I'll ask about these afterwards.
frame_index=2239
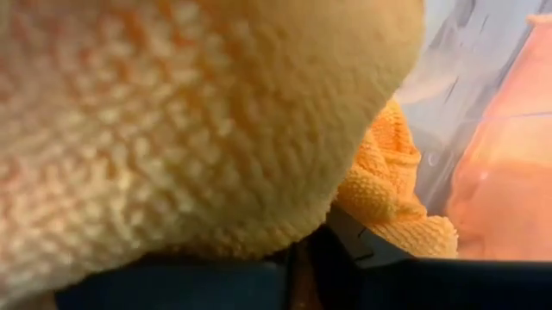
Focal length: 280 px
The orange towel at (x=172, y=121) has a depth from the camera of 4.5 cm.
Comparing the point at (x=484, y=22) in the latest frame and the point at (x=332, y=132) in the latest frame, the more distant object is the point at (x=484, y=22) in the latest frame.
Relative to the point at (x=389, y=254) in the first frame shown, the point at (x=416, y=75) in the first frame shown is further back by 9.6 cm.
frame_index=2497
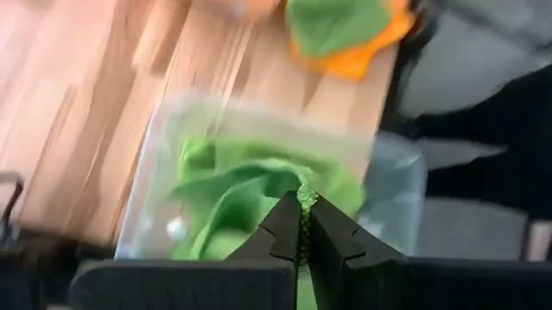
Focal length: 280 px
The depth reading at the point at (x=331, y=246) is 6.8 cm.
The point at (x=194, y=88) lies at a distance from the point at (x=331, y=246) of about 35.2 cm.
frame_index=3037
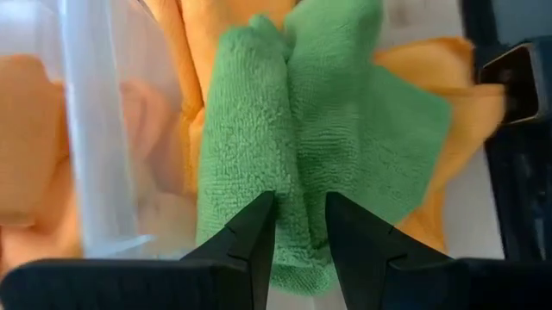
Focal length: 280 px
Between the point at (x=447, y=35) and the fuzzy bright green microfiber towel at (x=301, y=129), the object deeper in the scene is the point at (x=447, y=35).
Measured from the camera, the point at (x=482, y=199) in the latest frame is 19.7 cm away.
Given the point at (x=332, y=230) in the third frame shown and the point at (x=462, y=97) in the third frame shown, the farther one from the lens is the point at (x=462, y=97) in the third frame shown.
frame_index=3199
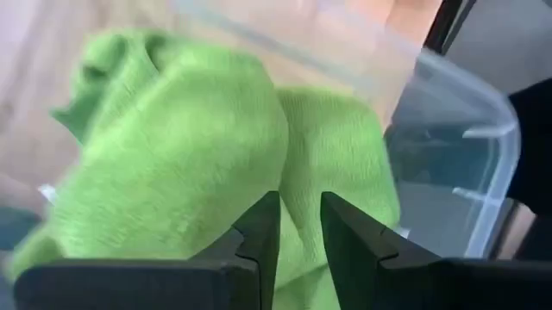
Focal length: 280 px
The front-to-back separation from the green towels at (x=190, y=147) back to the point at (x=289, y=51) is 13.9 cm.
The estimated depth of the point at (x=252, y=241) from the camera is 6.6 cm.
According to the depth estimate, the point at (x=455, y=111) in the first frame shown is 16.3 cm from the camera.
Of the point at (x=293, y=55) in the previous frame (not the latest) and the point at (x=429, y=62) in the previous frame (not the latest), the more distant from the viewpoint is the point at (x=429, y=62) in the previous frame (not the latest).
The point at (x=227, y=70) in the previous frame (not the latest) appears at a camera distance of 11.8 cm.
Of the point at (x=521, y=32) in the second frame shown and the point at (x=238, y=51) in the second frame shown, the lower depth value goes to the point at (x=238, y=51) in the second frame shown.
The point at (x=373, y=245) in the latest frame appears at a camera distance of 6.5 cm.
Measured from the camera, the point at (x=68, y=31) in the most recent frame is 21.0 cm away.
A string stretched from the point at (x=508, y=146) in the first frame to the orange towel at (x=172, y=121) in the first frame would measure 18.3 cm.
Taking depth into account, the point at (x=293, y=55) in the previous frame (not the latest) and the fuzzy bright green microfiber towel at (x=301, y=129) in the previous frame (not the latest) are 3.8 cm apart.
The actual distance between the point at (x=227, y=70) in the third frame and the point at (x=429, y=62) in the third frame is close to 15.1 cm.
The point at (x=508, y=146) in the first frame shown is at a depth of 15.5 cm.
